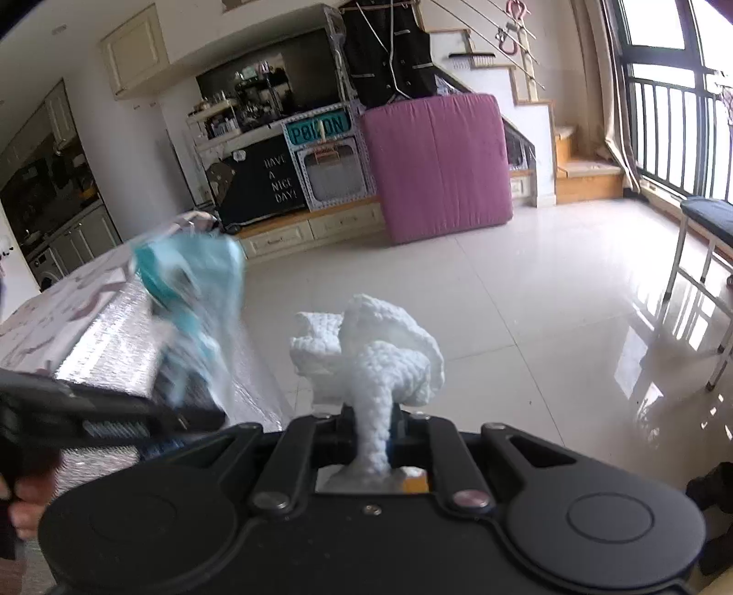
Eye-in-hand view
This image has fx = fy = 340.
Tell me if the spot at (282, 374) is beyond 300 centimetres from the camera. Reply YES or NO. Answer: NO
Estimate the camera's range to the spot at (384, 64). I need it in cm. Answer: Somewhere near 143.7 centimetres.
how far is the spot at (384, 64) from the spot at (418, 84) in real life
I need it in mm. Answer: They're about 214 millimetres apart.
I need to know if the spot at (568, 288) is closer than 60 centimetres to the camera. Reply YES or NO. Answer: NO
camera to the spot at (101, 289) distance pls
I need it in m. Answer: Estimated at 0.292 metres.
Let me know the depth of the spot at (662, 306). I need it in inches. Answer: I'd estimate 41.4 inches.
